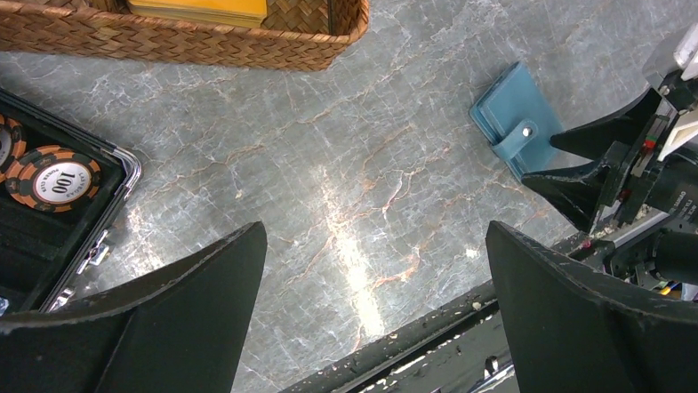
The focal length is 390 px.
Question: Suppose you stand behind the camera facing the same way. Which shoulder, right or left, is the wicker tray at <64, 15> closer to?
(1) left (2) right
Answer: 1

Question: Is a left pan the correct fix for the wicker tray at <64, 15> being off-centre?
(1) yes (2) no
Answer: 1

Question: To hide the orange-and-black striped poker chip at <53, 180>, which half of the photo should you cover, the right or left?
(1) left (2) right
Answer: 1

